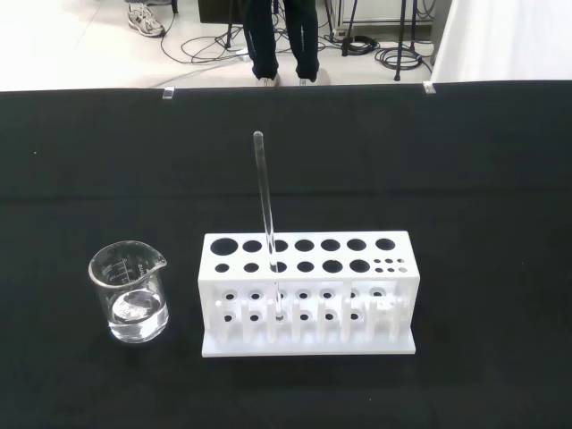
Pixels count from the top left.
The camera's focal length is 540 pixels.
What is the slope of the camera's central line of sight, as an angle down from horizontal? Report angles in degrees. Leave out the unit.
40
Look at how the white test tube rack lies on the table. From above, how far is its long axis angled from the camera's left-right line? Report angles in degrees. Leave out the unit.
1
